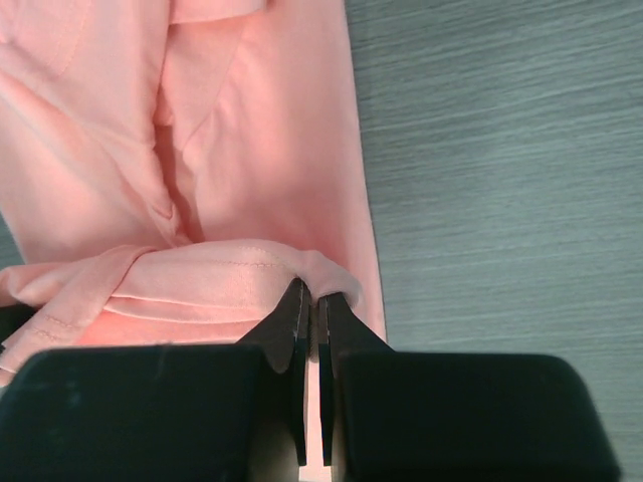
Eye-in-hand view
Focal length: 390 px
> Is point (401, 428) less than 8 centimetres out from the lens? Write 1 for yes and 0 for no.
1
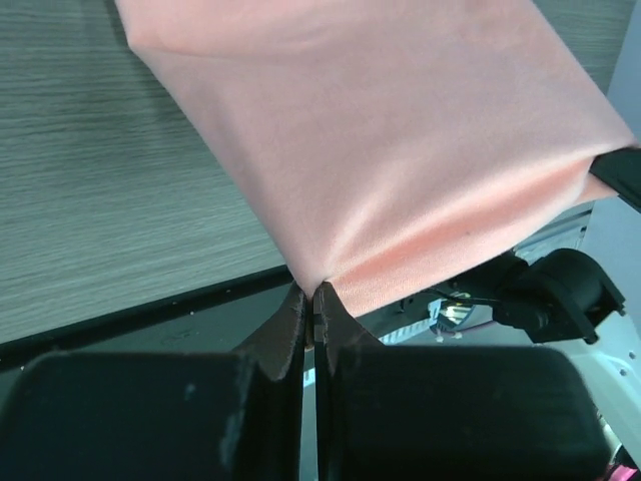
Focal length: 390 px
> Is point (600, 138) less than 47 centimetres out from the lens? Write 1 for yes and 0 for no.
1
